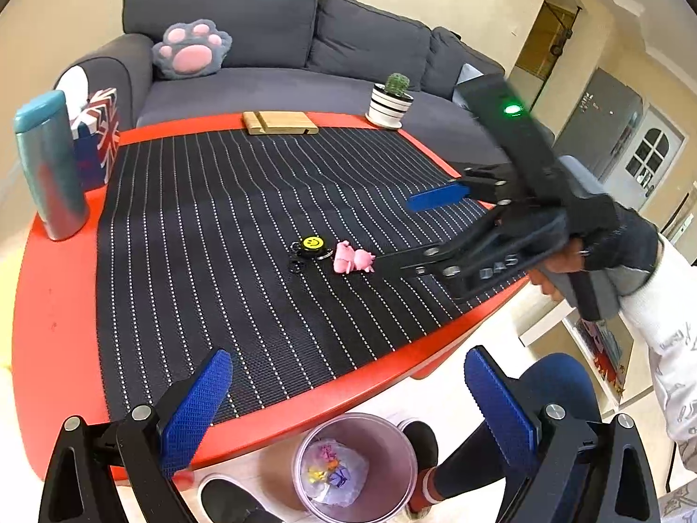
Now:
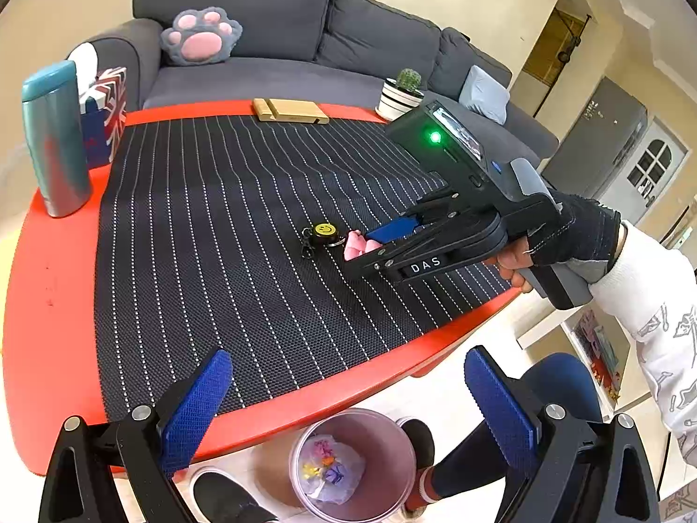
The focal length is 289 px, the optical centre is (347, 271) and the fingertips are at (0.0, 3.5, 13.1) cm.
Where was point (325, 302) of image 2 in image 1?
[314, 315]
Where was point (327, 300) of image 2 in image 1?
[315, 312]
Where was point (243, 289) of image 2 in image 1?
[235, 305]
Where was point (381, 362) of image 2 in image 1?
[370, 371]
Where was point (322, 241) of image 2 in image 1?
[310, 255]
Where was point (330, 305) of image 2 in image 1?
[318, 317]
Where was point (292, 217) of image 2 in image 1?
[281, 232]
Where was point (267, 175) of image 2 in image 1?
[257, 190]
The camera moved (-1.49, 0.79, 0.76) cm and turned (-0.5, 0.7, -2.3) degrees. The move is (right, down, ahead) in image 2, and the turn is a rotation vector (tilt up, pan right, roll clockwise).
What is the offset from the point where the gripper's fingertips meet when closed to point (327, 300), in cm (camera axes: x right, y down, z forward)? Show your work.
In image 1: (315, 312)
Lens distortion: small
Corrected for the turn = (315, 312) rotated by (0.5, -0.7, 2.3) degrees = (310, 308)
Parallax in x = 310 - 327 = -17 px
Pixels from centre = 310 - 347 = -37 px
Depth = (focal length · move right - pixels from centre · move ahead) / parallax = (289 · (-1.49) - (-37) · 0.76) / (-17) = (-430.61 - (-28.12)) / (-17) = -402.49 / (-17) = 23.7 cm
Right of the camera = (x - centre x) · depth / focal length = (327 - 347) · 23.7 / 289 = -1.6 cm
Down from the camera = (y - centre y) · depth / focal length = (300 - 271) · 23.7 / 289 = 2.4 cm
From the fingertips = (right, down, depth) - fingertips = (-1.6, 2.4, 23.7) - (0.0, 3.5, 13.1) = (-1.6, -1.1, 10.6) cm
Is that point where the fingertips would close? no
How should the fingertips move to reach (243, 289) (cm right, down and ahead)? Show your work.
In image 1: (235, 305)
Lens distortion: too large to triangulate
Estimated depth ≈ 22.0 cm
Right of the camera ≈ -8.3 cm
Down from the camera ≈ 1.4 cm
From the fingertips = (right, down, depth) - fingertips = (-8.3, 1.4, 22.0) - (0.0, 3.5, 13.1) = (-8.3, -2.1, 8.9) cm
Is that point where the fingertips would close? no
